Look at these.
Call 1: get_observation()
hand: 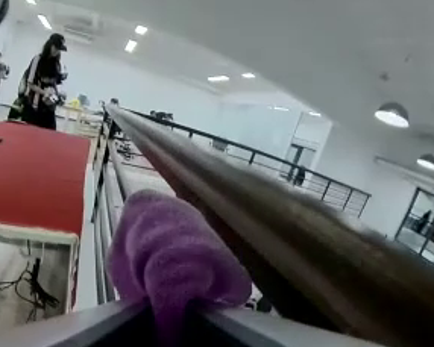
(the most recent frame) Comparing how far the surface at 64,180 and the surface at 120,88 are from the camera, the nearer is the surface at 64,180.
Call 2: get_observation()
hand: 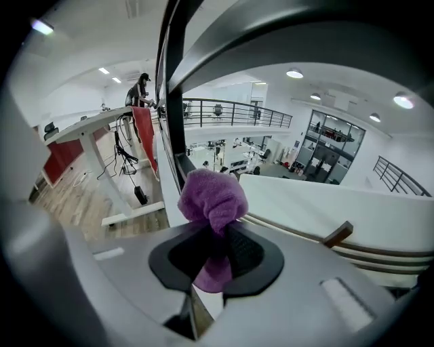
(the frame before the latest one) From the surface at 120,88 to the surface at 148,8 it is 16.5 ft.
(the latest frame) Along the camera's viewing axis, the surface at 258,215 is 7.0 ft out.
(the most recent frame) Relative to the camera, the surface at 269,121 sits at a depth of 15.5 ft.
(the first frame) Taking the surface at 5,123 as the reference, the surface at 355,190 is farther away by 16.3 ft.
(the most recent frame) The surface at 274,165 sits 23.2 ft from the camera.
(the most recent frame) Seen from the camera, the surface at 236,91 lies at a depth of 16.6 ft.
